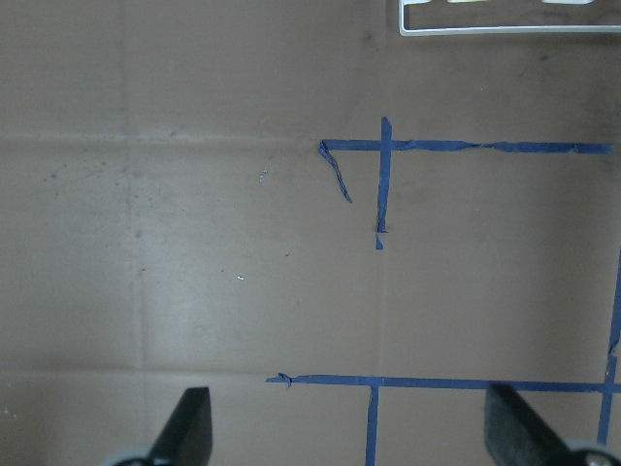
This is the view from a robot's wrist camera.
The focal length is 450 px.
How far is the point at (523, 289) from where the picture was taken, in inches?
17.7 inches.
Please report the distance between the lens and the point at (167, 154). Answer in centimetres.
44.2 centimetres.
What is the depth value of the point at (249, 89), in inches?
17.0 inches.
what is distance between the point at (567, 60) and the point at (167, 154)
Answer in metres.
0.391 metres.
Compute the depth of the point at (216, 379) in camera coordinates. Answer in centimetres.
47.5 centimetres.
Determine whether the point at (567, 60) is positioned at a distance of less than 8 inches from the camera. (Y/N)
N.
